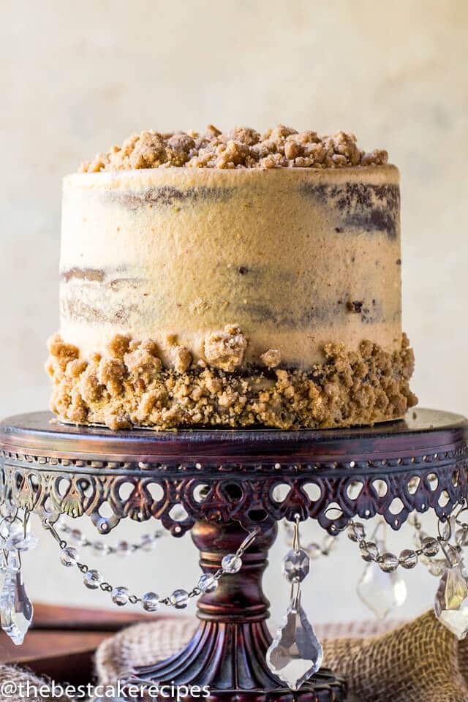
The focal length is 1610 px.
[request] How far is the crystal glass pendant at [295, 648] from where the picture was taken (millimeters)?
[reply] 754 mm
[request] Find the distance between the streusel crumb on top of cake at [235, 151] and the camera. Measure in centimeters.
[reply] 76.4 cm
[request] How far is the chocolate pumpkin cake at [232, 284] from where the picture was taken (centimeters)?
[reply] 75.5 cm
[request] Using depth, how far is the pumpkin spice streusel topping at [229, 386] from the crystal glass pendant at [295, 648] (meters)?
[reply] 0.126 m
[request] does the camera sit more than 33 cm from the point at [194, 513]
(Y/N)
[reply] Y
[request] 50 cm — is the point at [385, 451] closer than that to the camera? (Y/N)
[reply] N
